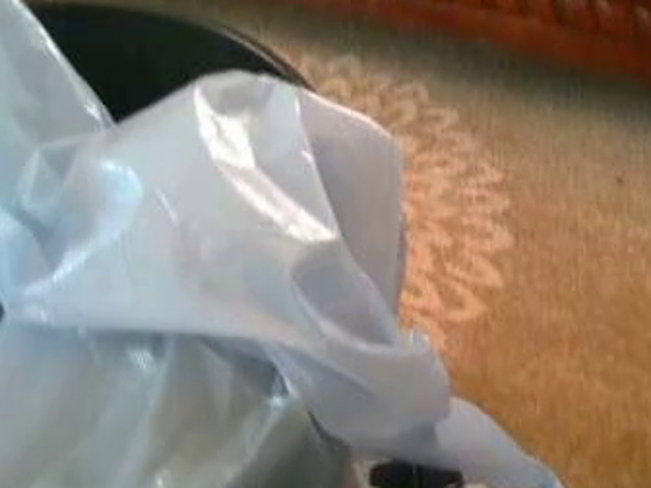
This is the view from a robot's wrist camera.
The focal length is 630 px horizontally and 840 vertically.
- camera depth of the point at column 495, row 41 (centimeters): 68.3
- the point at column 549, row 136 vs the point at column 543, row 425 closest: point at column 543, row 425
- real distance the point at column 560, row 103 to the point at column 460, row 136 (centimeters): 15.2
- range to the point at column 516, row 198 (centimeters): 65.1
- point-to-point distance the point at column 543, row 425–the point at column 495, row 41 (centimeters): 34.2
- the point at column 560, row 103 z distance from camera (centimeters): 77.1
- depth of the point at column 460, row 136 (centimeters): 72.1
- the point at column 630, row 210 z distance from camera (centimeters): 64.3
